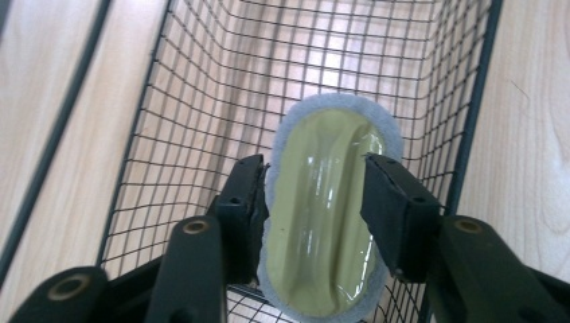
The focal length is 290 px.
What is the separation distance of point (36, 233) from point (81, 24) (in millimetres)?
188

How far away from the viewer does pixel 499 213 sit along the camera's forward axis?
173mm

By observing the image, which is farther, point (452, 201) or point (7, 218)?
point (7, 218)

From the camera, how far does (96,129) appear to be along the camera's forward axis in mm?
244

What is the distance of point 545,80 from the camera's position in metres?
0.173

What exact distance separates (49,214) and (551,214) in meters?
0.367

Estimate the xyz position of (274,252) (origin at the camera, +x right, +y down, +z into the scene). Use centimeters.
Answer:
(-0.6, 4.9, 16.0)

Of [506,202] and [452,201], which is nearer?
[452,201]

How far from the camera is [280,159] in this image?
175 mm

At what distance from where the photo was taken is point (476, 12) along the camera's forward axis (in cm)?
18.5

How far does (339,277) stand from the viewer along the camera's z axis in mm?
152

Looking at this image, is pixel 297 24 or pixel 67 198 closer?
pixel 297 24

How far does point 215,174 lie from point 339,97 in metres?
0.104

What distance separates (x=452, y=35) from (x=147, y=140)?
23.0 cm

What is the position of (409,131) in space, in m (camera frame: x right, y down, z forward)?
(0.080, -0.020, 0.187)

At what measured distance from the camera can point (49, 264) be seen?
24.6 cm

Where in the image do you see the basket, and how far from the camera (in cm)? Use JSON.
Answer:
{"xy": [476, 106], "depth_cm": 10.4}

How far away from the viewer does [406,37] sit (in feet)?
0.632
